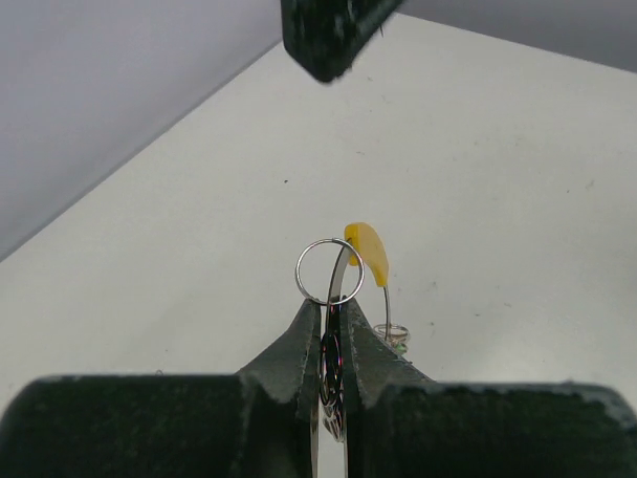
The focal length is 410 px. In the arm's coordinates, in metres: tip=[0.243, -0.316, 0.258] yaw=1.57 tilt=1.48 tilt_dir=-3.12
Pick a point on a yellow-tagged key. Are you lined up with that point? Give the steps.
Yellow-tagged key: pixel (359, 235)
Spot straight below the gripper: (381, 437)
Error right in the image ≈ 0.009 m, after correcting for the viewing angle (in raw pixels, the point is left of the landing spot)
Error up in the image ≈ 0.032 m
Image right, in the arm's axes = (cos(yaw), sin(yaw)) = (cos(1.57), sin(1.57)) = (0.001, 1.000)
Image up, in the arm's axes = (-sin(yaw), cos(yaw)) = (-1.000, 0.001)
Move = error right * image right + error up * image up = 0.009 * (0.001, 1.000) + 0.032 * (-1.000, 0.001) = (-0.032, 0.009) m
Target = tip + move = (0.243, -0.316) + (-0.032, 0.009) = (0.211, -0.307) m
Length of the move = sqrt((-0.032)^2 + 0.009^2) = 0.033 m
Lined up (within 0.02 m)? 0.033 >= 0.02, so no
